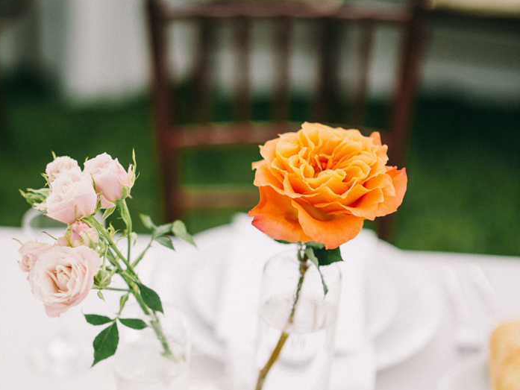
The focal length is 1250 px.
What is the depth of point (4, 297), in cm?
121.0
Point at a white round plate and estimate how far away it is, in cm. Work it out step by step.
Location: (386, 300)
Edges: (174, 278), (440, 313)
Size in pixels = √((440 − 174)² + (313 − 278)²) = 268 px
Real size ≈ 25.4 cm
Distance from the camera = focal length × real size ÷ size in pixels = 1250 × 25.4 ÷ 268 = 118.5 cm
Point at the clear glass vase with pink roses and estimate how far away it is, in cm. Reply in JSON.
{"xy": [110, 274], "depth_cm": 82.6}
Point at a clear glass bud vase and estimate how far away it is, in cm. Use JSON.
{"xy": [296, 362], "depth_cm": 96.4}
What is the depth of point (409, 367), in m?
1.131
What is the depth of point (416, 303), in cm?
119.3
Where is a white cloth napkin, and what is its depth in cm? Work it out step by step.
Location: (247, 304)
Edges: (225, 268), (374, 367)
Size in pixels = √((374 − 225)² + (367 − 268)²) = 179 px
Real size ≈ 16.0 cm
Distance from the camera = focal length × real size ÷ size in pixels = 1250 × 16.0 ÷ 179 = 111.7 cm
